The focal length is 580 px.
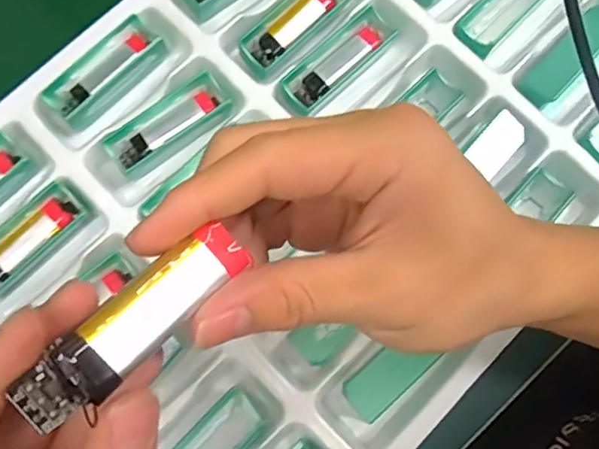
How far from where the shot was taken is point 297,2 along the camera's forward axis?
1.223ft

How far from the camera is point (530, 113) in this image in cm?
35.8

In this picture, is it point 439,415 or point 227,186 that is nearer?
point 227,186

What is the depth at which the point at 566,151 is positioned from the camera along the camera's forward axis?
13.88 inches

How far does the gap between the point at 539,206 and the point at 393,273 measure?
238 millimetres

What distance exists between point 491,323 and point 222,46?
258 mm

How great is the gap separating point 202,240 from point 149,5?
265 mm

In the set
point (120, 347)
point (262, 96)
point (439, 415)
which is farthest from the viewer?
point (262, 96)

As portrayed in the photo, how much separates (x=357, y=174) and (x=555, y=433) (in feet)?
0.820

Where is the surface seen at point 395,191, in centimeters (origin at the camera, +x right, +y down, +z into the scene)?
(2.7, -0.9, 16.1)

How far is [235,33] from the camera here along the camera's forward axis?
0.370 m

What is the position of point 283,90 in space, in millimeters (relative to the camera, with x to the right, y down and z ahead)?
(-10, -83, 361)

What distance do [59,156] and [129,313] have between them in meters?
0.236

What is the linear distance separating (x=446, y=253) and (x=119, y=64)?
278mm

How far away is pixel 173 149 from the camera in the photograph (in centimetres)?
36.0

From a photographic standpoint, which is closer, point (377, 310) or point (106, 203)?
point (377, 310)

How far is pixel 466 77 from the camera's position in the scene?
36.8 centimetres

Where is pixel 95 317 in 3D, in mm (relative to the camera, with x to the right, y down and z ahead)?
(-51, 23, 145)

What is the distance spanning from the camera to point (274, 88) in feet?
1.189

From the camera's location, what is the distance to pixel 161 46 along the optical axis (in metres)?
0.368

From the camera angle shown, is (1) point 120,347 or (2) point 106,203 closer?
(1) point 120,347

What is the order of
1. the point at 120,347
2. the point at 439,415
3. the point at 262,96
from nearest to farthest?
the point at 120,347, the point at 439,415, the point at 262,96

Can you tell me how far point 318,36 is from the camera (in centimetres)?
37.6
